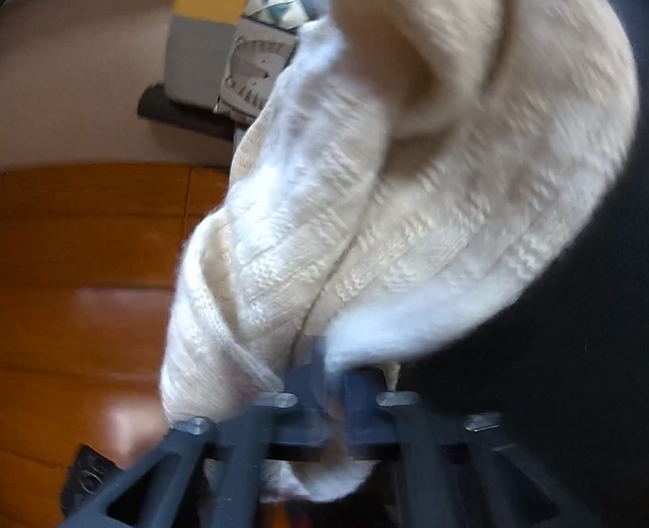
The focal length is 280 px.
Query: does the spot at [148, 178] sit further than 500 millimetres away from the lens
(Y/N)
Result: Y
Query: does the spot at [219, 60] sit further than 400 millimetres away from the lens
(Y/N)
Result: Y
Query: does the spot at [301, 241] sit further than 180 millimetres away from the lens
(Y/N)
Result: N
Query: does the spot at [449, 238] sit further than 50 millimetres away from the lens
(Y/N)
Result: Y
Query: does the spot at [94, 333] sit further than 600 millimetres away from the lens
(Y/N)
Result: Y
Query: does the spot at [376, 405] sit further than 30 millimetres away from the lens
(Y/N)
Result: Y
